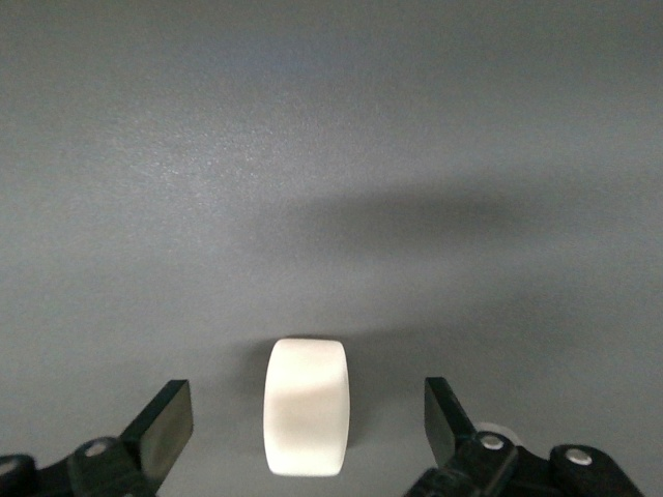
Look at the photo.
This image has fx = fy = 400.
### need distance the surface at (149, 38) to the surface at (313, 368)
I need it in mm. Return JSON.
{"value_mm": 162}

### Tell me how far it is between the surface at (528, 245) and the surface at (236, 185). I need it in mm. Return JSON.
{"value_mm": 140}

### The surface at (313, 368) is how far from the camera? I need it in mm. Return JSON.
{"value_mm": 178}

### What's the camera's distance to the surface at (166, 16)? I need it in mm. Return JSON.
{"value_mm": 173}

### Looking at this photo, what's the depth of the surface at (236, 185)? I need it in mm. Return JSON.
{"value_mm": 185}

### What is the distance between the camera and the surface at (528, 245)? I need it in mm. Return JSON.
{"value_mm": 190}

### Estimate how far from the lens the surface at (149, 38) is. I need it in mm. Return JSON.
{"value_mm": 175}

